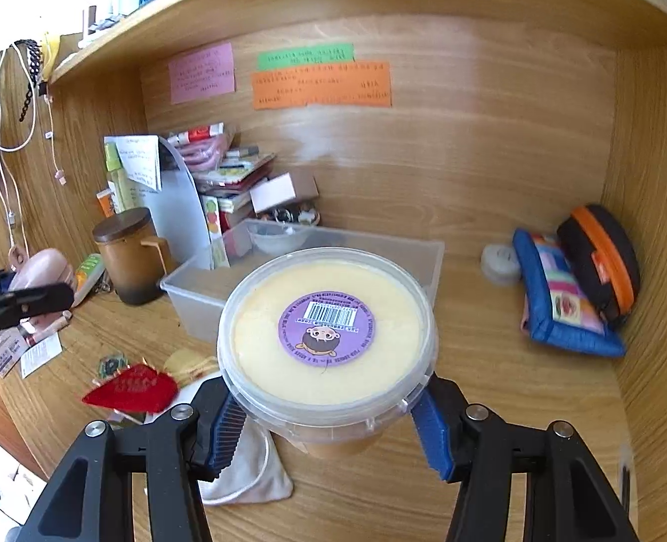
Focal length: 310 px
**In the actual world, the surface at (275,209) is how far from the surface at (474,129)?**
roughly 292 mm

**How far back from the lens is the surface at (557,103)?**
roughly 271 mm

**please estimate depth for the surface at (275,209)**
roughly 423 mm

